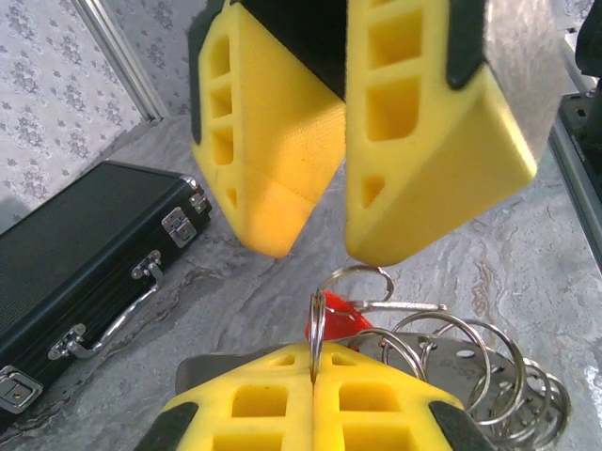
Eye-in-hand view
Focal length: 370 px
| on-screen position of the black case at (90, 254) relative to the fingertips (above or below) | above |
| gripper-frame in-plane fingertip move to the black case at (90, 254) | left 8.2 in and down 4.0 in |
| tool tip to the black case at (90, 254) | 12.9 in |
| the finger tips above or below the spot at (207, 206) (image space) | below |
